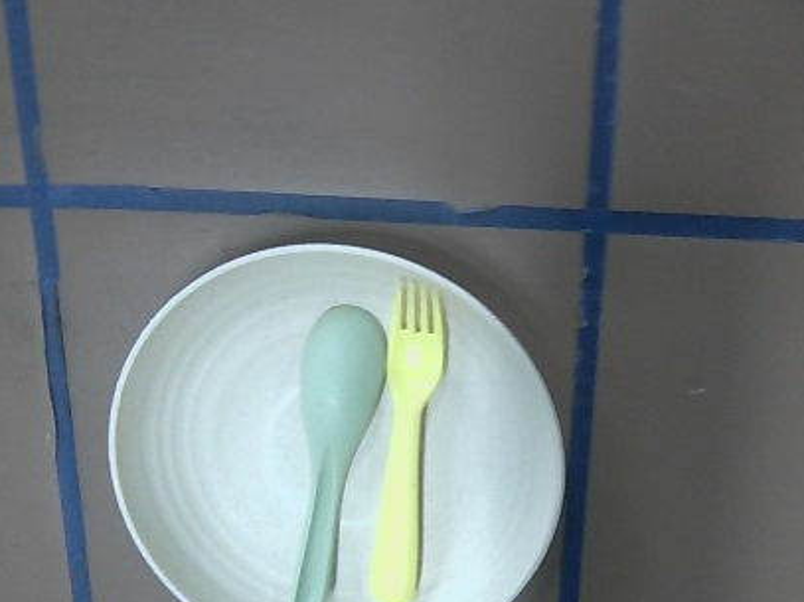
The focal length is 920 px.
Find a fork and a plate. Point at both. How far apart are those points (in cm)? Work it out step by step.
Fork: at (419, 340), depth ≈ 40.0 cm
Plate: at (208, 451), depth ≈ 42.9 cm
Offset in the image plane ≈ 11.1 cm
Depth offset = 42.9 - 40.0 = 2.9 cm
Distance = sqrt(offset in the image plane^2 + depth offset^2) = sqrt(11.1^2 + 2.9^2) = 11.5 cm
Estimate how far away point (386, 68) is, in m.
0.375
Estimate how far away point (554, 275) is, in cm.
40.1
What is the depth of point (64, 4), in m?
0.370
